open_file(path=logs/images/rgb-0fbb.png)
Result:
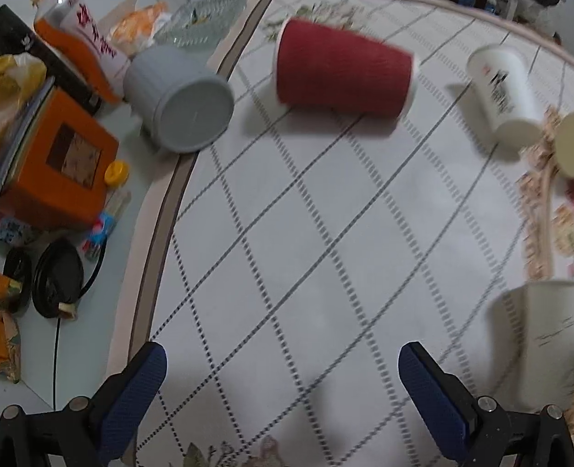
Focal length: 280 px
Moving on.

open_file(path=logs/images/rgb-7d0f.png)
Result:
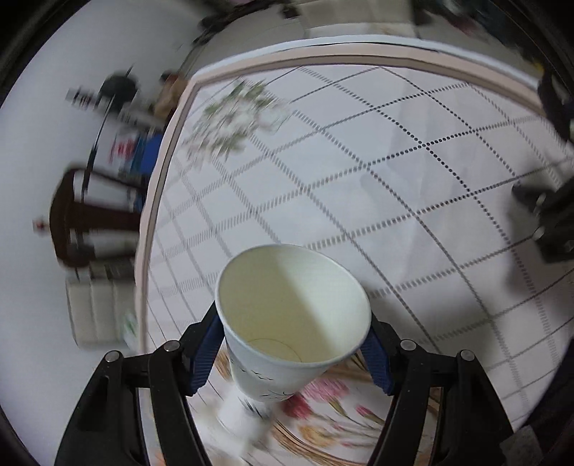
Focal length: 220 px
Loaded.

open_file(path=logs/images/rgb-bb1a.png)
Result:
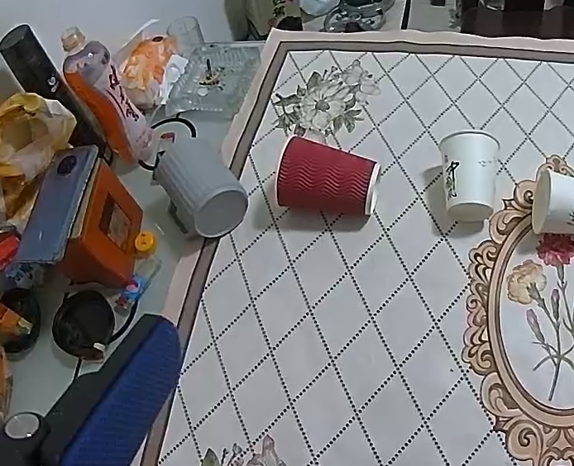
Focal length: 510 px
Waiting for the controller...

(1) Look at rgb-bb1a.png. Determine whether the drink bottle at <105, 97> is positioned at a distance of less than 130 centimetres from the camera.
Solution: Yes.
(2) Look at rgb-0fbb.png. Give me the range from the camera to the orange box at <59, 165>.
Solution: ~19.9 centimetres.
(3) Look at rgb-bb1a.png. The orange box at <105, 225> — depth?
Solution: ~59.3 centimetres.
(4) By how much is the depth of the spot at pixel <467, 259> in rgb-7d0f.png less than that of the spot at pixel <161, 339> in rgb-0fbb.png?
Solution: 4.3 centimetres.
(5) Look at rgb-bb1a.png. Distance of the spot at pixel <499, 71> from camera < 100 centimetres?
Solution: Yes.
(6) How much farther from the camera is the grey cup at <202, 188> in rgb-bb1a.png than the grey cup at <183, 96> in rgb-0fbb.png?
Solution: 39.1 centimetres.
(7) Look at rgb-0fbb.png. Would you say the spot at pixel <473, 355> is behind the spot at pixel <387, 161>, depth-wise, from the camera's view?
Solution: No.
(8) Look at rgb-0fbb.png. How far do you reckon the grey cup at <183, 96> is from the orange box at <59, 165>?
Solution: ~14.2 centimetres.
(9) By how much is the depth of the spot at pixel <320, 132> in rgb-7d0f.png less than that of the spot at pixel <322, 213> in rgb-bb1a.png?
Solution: 39.2 centimetres.
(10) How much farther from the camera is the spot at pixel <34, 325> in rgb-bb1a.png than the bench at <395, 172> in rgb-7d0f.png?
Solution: 43.0 centimetres.
